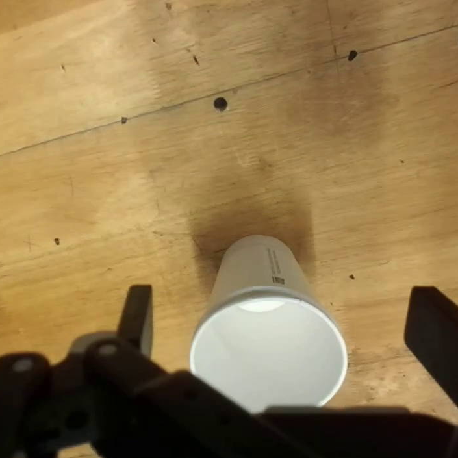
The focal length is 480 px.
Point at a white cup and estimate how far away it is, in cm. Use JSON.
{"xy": [269, 356], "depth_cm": 32.7}
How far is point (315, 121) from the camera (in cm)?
32.7
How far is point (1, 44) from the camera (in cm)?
32.6
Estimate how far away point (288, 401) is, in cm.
28.9
